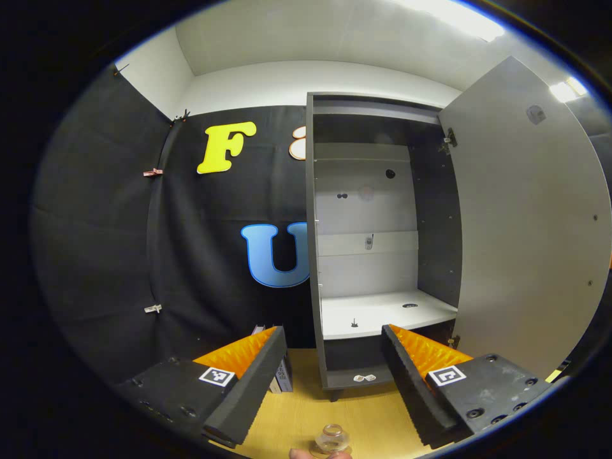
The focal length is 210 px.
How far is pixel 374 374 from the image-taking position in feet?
1.415

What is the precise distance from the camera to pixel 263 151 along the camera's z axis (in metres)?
0.880

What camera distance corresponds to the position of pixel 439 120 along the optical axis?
410mm

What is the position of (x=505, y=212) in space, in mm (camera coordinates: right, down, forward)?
(357, -39, 240)

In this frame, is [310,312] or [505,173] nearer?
[505,173]

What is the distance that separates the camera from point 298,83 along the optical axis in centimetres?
92.8

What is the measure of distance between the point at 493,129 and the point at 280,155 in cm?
83.0

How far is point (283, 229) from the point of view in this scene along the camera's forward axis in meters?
0.863

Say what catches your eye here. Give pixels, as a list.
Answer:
- wooden bench (301,415)

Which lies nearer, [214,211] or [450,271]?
[450,271]

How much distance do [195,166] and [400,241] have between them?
97.1cm

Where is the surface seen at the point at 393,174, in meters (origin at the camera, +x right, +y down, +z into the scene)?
(0.313, -0.232, 0.680)

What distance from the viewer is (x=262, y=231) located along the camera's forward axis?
0.859m

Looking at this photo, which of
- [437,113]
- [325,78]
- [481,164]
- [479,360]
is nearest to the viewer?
[479,360]

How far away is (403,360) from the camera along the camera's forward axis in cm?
8.5

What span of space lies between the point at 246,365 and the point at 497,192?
1.513ft

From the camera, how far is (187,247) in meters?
0.837

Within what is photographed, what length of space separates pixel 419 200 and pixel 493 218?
0.365 m
